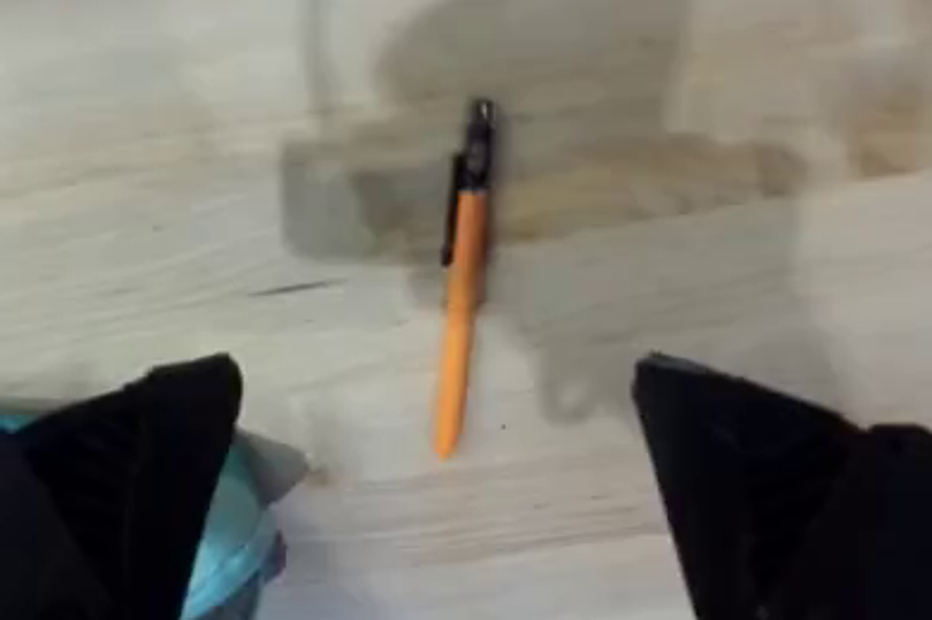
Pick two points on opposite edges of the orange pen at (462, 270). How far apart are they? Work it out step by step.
Actual size ≈ 14.3 cm
Opposite edges: (447, 457), (476, 100)
Apparent size = sqrt((476 - 447)^2 + (457 - 100)^2) = 358 px
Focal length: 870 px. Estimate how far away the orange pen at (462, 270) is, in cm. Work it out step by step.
Depth = focal length * actual size / apparent size = 870 * 14.3 / 358 = 34.8 cm
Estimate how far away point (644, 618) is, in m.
0.386
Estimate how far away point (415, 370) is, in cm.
35.5
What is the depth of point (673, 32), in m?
0.308
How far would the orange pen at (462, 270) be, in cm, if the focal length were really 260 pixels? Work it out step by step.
Depth = focal length * actual size / apparent size = 260 * 14.3 / 358 = 10.4 cm
